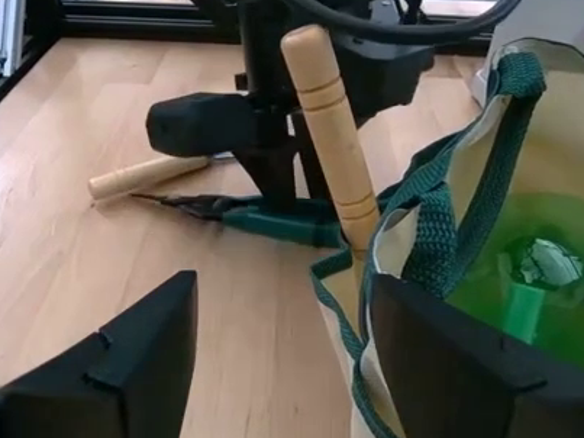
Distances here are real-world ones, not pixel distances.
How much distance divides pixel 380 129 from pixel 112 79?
0.278 meters

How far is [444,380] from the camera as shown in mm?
78

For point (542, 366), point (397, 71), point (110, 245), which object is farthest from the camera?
point (110, 245)

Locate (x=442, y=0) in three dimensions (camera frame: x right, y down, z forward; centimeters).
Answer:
(20.8, -30.3, 67.0)

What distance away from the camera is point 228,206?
0.324 m

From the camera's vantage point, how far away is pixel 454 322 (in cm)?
8.2

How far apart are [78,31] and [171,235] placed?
14.63 inches

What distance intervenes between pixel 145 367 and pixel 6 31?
1.789 feet

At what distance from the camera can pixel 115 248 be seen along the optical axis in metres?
0.306

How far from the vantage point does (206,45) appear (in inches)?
21.45

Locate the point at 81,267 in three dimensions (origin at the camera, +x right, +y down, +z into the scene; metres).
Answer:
(-0.136, 0.031, 0.292)

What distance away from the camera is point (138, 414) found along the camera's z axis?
2.50 inches

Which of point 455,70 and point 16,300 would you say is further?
point 455,70

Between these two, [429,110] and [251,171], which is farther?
[429,110]

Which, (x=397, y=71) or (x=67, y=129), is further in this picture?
(x=67, y=129)

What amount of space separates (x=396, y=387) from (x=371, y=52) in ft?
0.587

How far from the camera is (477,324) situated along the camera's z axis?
0.082 meters

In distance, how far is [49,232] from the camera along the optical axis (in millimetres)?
312

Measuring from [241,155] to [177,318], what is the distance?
0.638 ft

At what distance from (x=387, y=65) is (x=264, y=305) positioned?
0.150m

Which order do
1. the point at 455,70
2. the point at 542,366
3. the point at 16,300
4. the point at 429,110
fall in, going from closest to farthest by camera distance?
the point at 542,366, the point at 16,300, the point at 429,110, the point at 455,70

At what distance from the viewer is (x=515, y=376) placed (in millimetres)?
65

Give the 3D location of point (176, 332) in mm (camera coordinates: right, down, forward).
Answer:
(-21, 20, 82)
